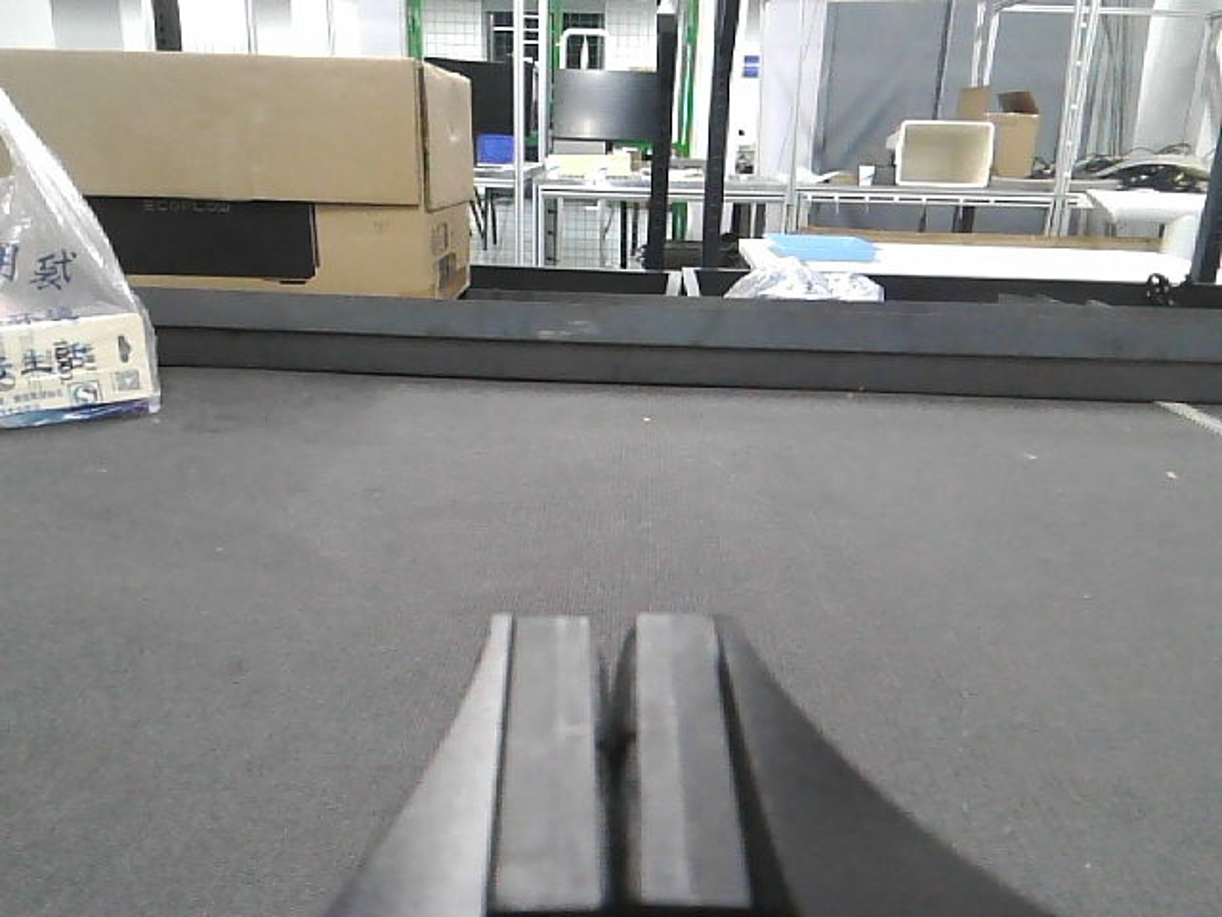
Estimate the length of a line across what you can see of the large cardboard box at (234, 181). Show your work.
Physical size ≈ 21.2 cm
Endpoints: (232, 287), (238, 56)
Apparent size = √((238 - 232)² + (287 - 56)²) = 231 px
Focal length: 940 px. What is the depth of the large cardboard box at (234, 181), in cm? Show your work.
Depth = focal length · physical size / apparent size = 940 · 21.2 / 231 = 86.3 cm
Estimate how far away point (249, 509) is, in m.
0.602
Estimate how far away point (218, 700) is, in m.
0.408
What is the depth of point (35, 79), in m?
0.857
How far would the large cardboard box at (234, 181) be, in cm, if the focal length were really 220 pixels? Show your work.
Depth = focal length · physical size / apparent size = 220 · 21.2 / 231 = 20.2 cm
